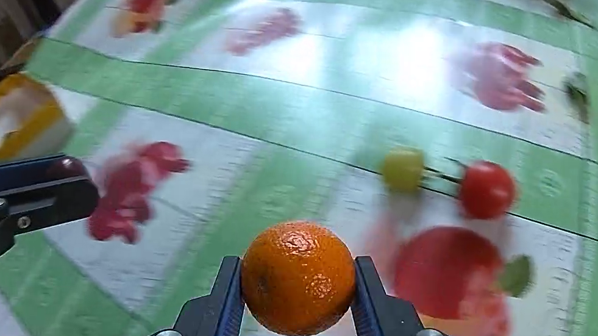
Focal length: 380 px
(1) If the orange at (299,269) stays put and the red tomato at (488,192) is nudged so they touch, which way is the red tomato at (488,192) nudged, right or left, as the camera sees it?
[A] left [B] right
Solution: A
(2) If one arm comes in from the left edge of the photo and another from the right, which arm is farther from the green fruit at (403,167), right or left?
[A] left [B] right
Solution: A
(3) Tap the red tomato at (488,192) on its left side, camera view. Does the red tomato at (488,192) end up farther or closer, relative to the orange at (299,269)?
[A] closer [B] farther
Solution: B
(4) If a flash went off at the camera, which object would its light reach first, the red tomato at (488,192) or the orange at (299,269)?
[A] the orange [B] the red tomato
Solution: A
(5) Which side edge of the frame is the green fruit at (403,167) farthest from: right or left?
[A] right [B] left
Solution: B
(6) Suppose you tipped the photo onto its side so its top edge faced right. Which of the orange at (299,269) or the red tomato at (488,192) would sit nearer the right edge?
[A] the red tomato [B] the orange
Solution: A
